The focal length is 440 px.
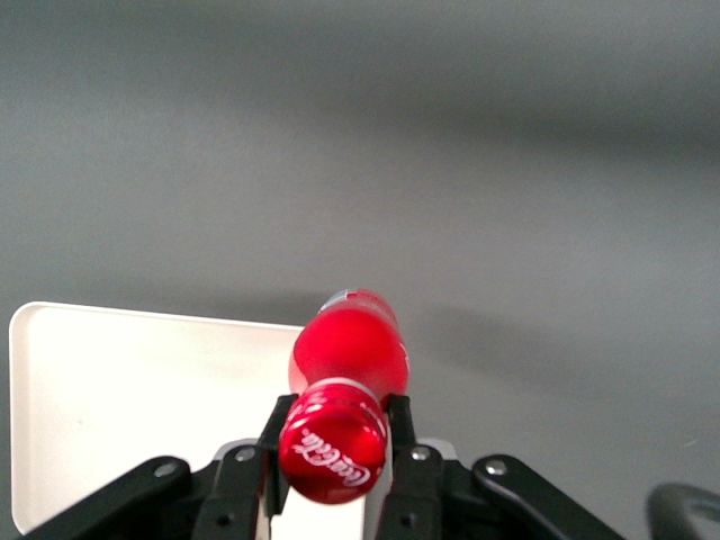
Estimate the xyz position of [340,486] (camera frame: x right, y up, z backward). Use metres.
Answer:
(-0.006, -0.055, -0.110)

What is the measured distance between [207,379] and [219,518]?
390 millimetres

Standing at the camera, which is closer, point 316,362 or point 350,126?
point 316,362

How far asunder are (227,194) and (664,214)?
402mm

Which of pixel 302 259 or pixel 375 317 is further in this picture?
pixel 302 259

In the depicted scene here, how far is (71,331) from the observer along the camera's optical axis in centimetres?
45.1

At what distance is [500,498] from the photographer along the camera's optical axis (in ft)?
0.30

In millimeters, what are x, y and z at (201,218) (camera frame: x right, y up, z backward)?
(-160, 51, -424)

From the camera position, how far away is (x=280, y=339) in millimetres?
428

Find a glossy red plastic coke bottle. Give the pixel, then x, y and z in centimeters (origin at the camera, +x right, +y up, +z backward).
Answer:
(347, 358), at (-0.6, -3.1, -15.4)

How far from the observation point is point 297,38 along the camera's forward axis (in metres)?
0.40

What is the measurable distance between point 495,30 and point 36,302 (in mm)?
525

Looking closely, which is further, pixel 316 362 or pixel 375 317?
pixel 375 317

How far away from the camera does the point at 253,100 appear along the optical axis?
0.41 meters

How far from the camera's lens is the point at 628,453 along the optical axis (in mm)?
406

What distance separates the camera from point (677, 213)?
38.1cm

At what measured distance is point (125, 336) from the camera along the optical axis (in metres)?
0.45

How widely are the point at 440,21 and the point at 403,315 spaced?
26.9 centimetres
